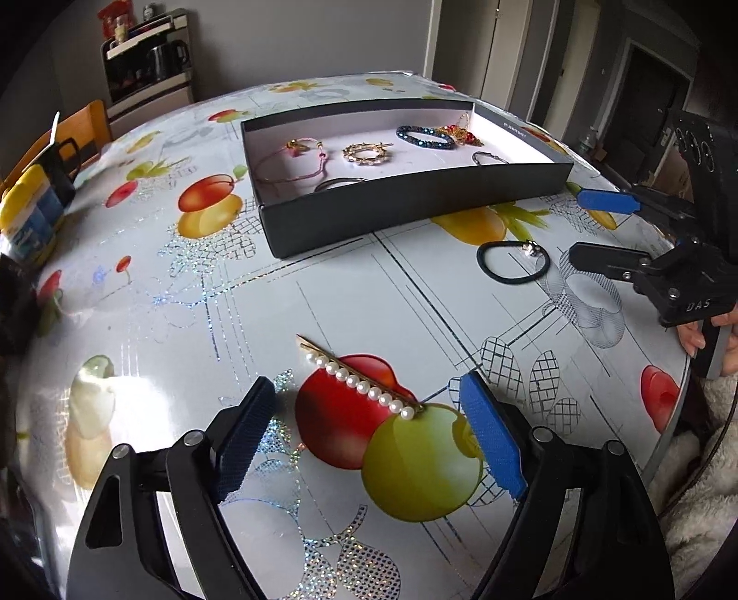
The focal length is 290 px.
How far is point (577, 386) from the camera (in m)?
0.124
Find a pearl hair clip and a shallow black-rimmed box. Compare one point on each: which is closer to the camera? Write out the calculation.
Pearl hair clip: at (406, 407), depth: about 11.6 cm
Shallow black-rimmed box: at (416, 186), depth: about 16.2 cm
Depths: 11.6 < 16.2
Closer: pearl hair clip
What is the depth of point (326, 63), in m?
1.030
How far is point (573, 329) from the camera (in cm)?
14.6
